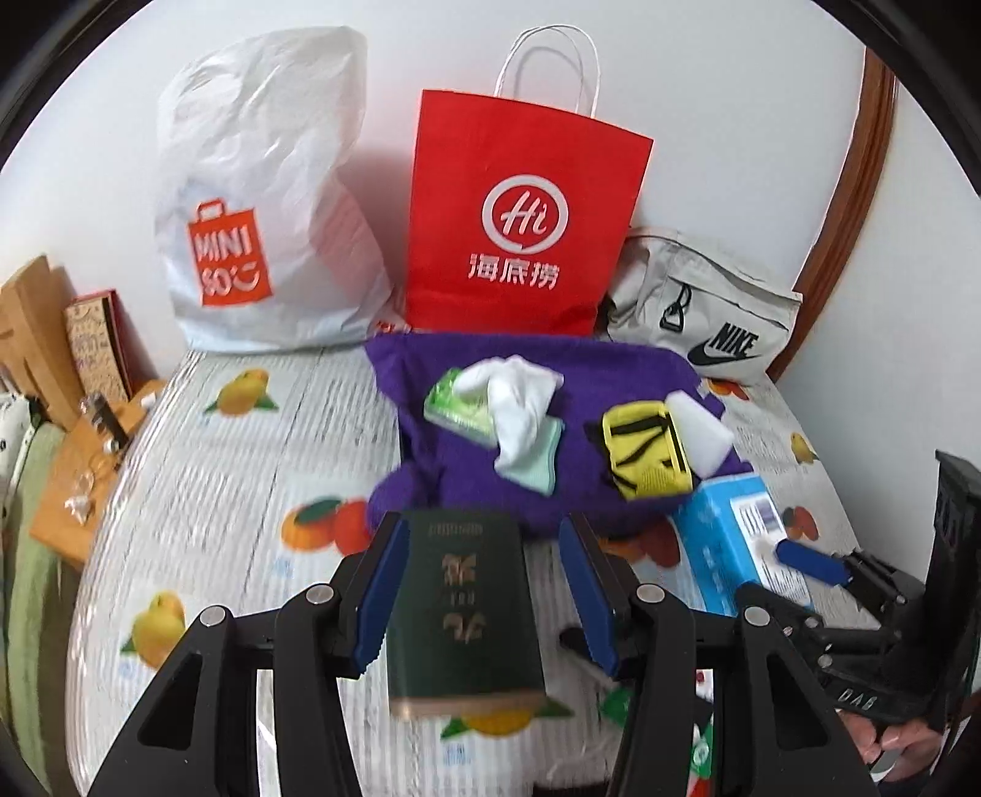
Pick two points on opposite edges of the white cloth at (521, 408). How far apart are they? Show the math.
True size ≈ 6.7 cm
Edges: (494, 358), (537, 438)
Apparent size = √((537 - 494)² + (438 - 358)²) = 91 px
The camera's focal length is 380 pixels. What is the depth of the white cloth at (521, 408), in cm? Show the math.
Distance from the camera = focal length · true size / apparent size = 380 · 6.7 / 91 = 28.0 cm
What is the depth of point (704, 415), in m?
0.324
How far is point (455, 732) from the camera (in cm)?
17.4
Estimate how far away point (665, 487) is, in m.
0.282
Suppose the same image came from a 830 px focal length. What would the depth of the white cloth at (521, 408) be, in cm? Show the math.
Distance from the camera = focal length · true size / apparent size = 830 · 6.7 / 91 = 61.1 cm
